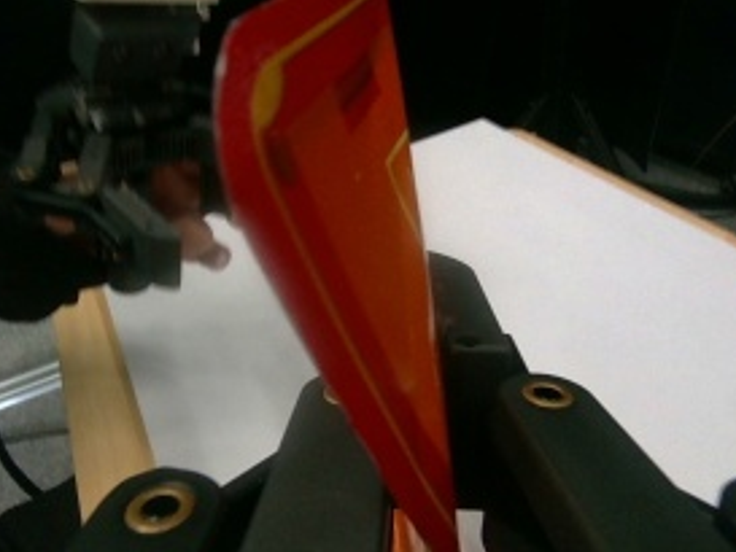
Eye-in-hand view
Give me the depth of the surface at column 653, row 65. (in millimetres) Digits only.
1474
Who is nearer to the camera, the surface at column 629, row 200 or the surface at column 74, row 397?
surface at column 74, row 397
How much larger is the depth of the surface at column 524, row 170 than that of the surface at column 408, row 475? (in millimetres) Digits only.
590
